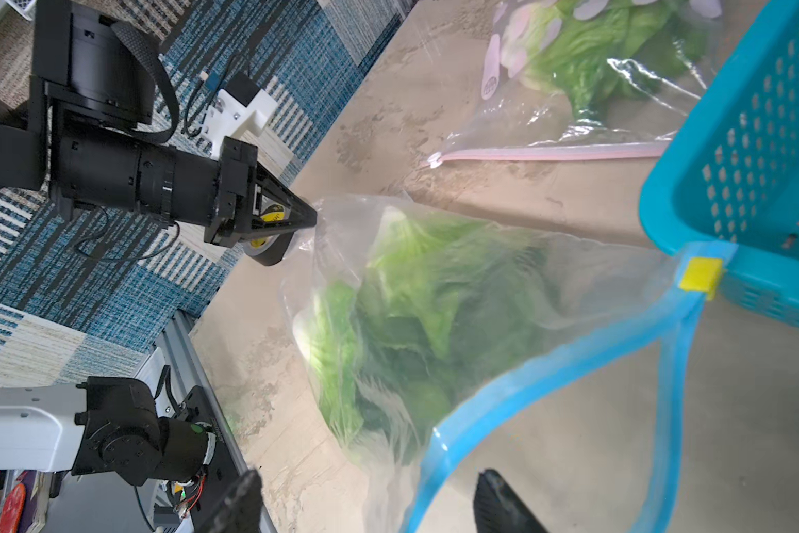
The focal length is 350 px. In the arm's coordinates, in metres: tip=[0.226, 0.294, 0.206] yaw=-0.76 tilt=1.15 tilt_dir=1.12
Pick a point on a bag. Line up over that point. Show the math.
Bag: at (597, 71)
Where the gripper would land: (537, 526)
Offset right in the image ≈ 0.129 m
Offset up in the image ≈ 0.280 m
Image right, in the arm's axes = (cos(yaw), sin(yaw)) = (cos(-0.76), sin(-0.76)) = (0.725, -0.689)
Image up, in the arm's axes = (-sin(yaw), cos(yaw)) = (0.689, 0.725)
Move = offset right × image right + offset up × image up = 0.129 × (0.725, -0.689) + 0.280 × (0.689, 0.725) = (0.286, 0.114) m
Goal = tip + move = (0.226, 0.294) + (0.286, 0.114) = (0.512, 0.408) m
Distance to move = √(0.286² + 0.114²) = 0.308 m
Lined up to begin with (within 0.02 m)? 0.308 ≥ 0.02, so no
